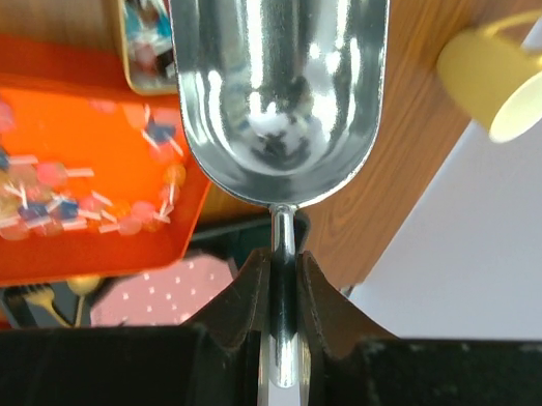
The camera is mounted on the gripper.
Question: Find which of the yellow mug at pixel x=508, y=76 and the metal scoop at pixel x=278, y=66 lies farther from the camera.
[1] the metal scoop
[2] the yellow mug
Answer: [2] the yellow mug

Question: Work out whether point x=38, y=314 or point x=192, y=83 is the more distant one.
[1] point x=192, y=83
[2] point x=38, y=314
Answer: [2] point x=38, y=314

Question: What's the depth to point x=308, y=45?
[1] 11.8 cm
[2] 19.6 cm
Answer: [1] 11.8 cm

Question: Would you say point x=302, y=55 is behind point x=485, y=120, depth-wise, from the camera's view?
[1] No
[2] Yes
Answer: [1] No

